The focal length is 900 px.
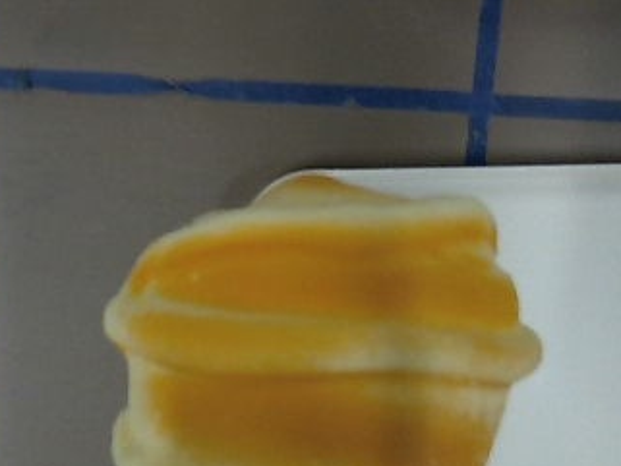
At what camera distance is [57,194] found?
421 millimetres

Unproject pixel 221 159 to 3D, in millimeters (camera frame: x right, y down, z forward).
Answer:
(-42, -35, 428)

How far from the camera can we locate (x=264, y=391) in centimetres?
12.6

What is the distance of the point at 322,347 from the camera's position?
126 millimetres

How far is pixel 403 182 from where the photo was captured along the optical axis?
1.433 feet

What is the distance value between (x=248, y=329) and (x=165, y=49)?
1.023ft

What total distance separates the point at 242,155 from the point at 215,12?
0.217ft

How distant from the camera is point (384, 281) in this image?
5.16 inches

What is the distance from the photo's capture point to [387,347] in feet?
0.42

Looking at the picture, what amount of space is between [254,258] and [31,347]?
13.02 inches

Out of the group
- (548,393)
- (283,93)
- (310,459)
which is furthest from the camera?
(548,393)

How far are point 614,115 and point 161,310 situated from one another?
0.36m

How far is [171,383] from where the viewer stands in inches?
5.04

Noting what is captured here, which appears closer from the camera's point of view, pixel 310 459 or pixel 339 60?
pixel 310 459

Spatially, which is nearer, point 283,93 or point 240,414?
point 240,414

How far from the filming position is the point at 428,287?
13.2cm

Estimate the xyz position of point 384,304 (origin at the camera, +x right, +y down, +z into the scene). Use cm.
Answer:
(1.0, 1.0, 13.0)

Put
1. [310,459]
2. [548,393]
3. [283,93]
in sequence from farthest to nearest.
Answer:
[548,393] > [283,93] > [310,459]

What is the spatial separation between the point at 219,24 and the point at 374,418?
319 millimetres

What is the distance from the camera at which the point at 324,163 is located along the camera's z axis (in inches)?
17.09

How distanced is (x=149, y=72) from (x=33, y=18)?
2.26 inches

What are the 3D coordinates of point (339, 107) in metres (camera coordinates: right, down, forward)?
(0.013, -0.059, 0.431)
